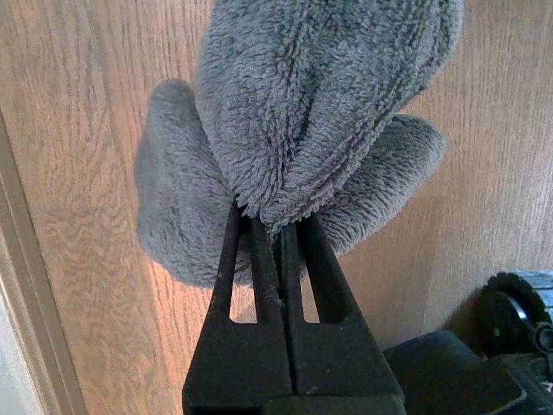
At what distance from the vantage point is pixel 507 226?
511 millimetres

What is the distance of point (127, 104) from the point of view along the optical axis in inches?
16.55

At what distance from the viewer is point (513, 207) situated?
50.4 cm

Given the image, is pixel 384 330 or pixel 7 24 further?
pixel 384 330

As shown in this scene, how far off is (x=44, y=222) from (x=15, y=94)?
0.146 metres

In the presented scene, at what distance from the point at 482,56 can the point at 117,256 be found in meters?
0.457

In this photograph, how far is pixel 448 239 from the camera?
509 millimetres

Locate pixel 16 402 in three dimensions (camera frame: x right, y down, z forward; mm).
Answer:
(-312, 234, 452)

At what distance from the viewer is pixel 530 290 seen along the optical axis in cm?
45.7

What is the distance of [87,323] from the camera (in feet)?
1.673

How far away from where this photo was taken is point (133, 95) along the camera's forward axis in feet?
1.370

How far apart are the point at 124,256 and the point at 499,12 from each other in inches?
18.81

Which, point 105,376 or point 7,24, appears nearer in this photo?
point 7,24

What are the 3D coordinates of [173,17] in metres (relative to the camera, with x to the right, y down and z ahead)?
(-0.102, -0.187, 0.397)

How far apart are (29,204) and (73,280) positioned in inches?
4.26

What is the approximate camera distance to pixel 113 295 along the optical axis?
0.499 metres

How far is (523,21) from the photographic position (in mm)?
435

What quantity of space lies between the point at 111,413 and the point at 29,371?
163 millimetres

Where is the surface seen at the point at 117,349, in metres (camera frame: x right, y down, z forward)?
(-0.215, 0.192, 0.530)

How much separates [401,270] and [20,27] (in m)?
0.496
